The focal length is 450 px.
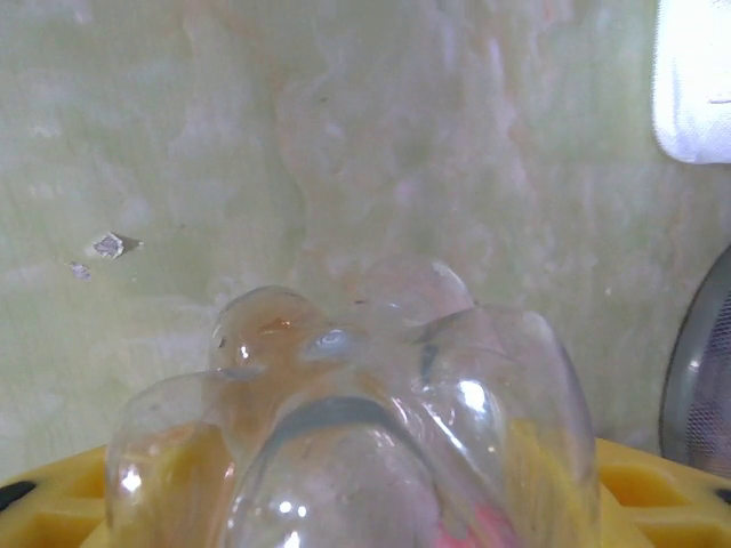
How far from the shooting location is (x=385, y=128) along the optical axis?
15.4 centimetres

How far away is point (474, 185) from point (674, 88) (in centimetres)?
13.1

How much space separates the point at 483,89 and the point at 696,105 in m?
0.125

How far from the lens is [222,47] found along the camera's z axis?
4.79 inches

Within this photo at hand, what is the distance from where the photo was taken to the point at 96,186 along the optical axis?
0.113 metres

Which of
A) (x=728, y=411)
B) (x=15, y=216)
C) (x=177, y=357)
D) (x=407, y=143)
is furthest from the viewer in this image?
(x=728, y=411)

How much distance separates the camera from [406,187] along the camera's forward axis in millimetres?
164

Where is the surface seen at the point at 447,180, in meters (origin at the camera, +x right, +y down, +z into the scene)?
(0.032, -0.036, 0.174)

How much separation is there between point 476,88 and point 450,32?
0.023 m

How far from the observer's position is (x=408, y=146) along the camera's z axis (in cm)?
16.1

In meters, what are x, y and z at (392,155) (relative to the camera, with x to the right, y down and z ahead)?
(0.009, -0.041, 0.158)

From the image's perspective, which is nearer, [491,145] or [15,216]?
[15,216]

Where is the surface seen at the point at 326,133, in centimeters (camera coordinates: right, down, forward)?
(-1.3, -4.5, 14.3)

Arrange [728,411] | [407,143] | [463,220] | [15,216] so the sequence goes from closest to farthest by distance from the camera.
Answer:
[15,216], [407,143], [463,220], [728,411]

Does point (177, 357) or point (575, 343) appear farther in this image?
point (575, 343)

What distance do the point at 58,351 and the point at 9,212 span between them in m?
0.036

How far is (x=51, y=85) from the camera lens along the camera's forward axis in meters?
0.104

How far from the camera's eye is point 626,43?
0.218 metres

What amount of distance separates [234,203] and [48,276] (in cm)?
5.0

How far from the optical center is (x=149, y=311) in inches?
4.92

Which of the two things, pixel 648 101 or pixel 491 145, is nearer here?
pixel 491 145

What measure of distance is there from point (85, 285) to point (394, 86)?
0.371ft

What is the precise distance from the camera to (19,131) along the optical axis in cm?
10.2
